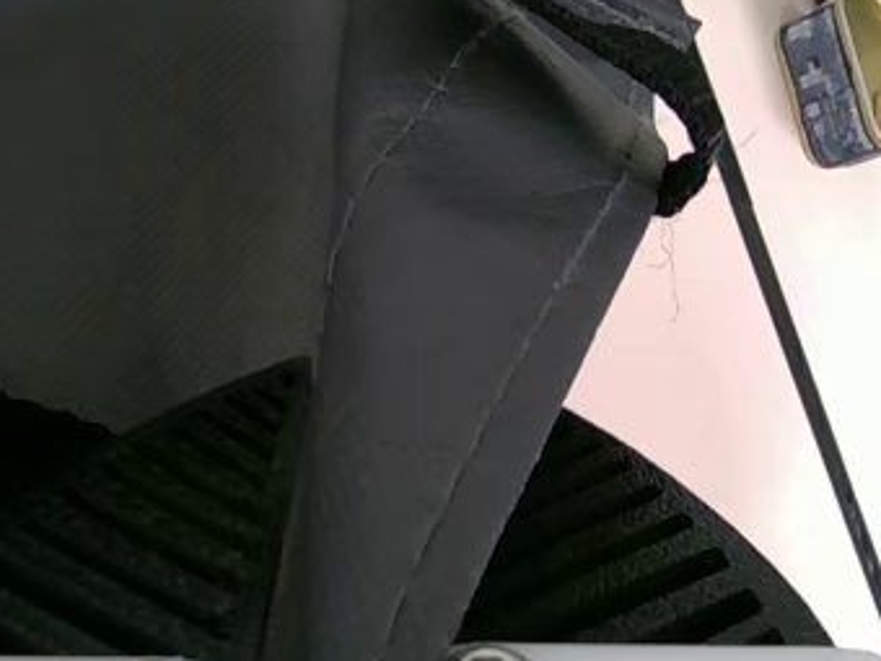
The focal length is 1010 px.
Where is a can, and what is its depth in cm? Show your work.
Location: (853, 97)
Edge pixels: (828, 2), (869, 158)
Size in the image = √((869 - 828)² + (158 - 2)²) = 161 px
True size ≈ 9.6 cm
Depth = focal length × true size / size in the image = 1010 × 9.6 / 161 = 60.2 cm
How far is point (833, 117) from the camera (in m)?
0.608
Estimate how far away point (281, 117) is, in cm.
34.6
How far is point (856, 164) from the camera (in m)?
0.653
